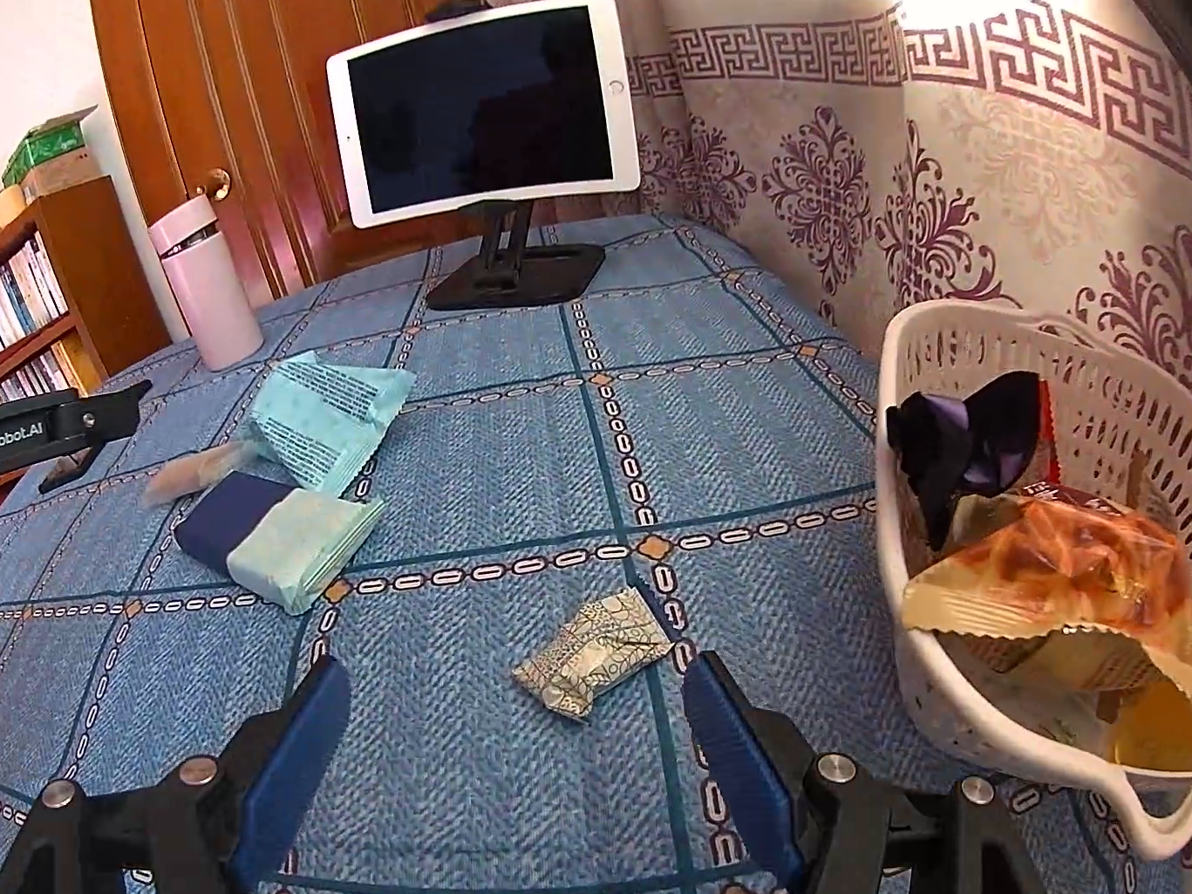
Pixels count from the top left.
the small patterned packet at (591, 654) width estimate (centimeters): 2.4
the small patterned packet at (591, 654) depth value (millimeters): 150
